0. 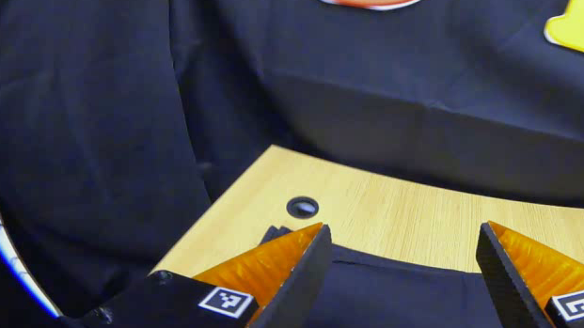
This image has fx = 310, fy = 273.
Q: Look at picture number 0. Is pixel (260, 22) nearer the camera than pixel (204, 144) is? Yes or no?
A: Yes.
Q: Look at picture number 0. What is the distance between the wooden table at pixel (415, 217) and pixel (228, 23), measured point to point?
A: Around 515 millimeters.
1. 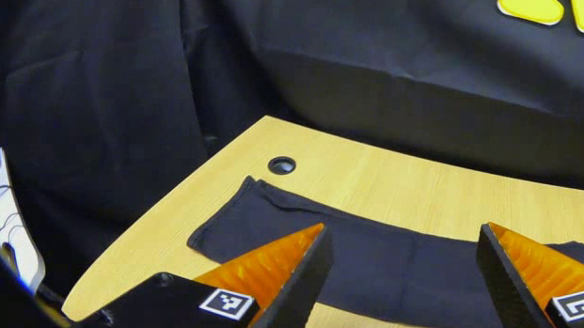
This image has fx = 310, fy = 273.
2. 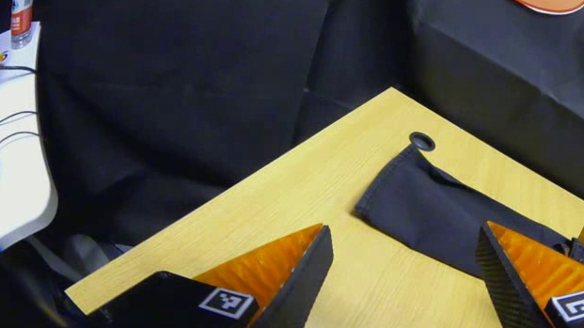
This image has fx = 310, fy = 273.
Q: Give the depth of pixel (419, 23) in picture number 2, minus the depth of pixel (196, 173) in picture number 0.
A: -230 millimeters.
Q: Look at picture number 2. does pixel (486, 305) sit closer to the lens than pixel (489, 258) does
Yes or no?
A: No.
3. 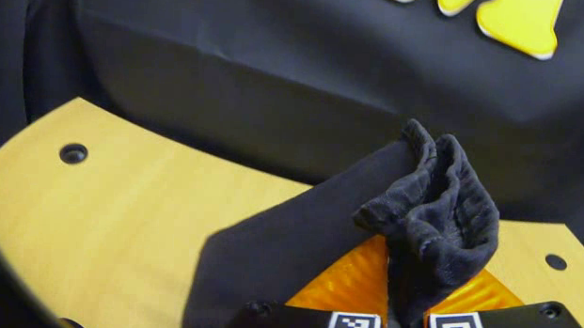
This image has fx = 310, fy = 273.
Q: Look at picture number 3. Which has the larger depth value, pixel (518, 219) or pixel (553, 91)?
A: Pixel (518, 219).
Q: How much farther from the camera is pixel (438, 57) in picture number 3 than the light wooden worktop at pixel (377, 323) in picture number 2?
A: 83 millimeters.
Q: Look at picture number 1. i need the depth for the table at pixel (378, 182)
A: Around 497 millimeters.
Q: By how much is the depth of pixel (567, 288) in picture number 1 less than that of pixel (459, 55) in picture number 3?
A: 251 millimeters.
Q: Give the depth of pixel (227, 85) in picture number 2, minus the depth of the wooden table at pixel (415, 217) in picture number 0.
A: 248 millimeters.
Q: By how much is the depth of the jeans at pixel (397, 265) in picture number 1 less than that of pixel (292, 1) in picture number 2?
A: 226 millimeters.
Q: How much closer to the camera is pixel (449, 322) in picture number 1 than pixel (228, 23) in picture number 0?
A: 240 millimeters.
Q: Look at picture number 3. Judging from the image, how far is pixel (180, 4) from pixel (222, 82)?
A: Around 150 millimeters.
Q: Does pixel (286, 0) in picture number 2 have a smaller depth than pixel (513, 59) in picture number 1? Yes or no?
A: No.
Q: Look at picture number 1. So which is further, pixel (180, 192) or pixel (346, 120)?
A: Pixel (346, 120).
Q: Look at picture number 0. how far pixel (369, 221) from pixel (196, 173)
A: Around 473 millimeters.
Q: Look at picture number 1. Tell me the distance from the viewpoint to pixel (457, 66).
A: Around 409 millimeters.
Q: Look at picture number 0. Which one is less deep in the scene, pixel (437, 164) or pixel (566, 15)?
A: Pixel (566, 15).
